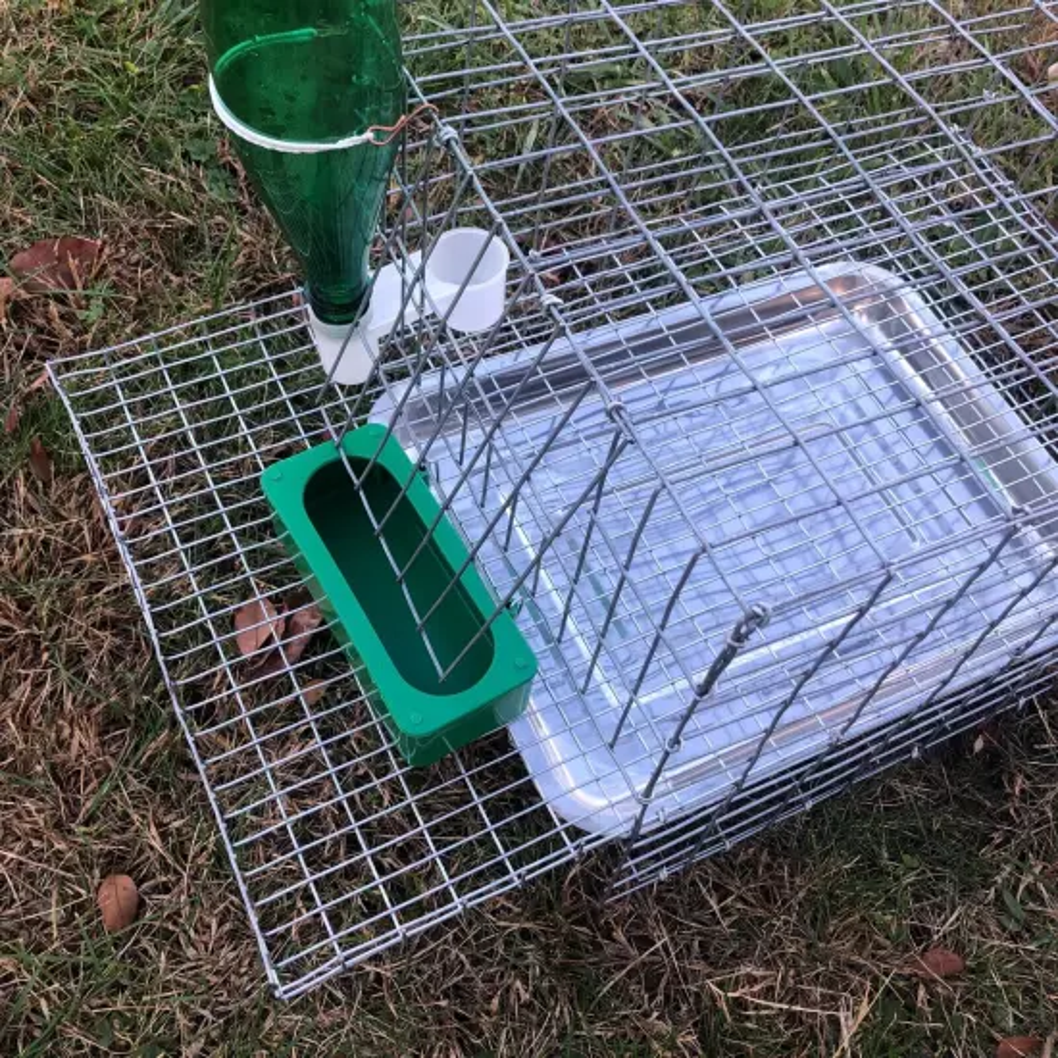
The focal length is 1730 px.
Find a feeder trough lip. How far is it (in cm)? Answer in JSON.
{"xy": [389, 606], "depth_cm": 90.6}
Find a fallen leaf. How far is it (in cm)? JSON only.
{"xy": [56, 264], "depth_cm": 108.5}
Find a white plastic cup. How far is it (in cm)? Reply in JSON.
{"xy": [441, 301], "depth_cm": 86.7}
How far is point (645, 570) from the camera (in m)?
0.95
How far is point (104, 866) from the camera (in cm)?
90.0
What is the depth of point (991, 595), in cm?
97.2
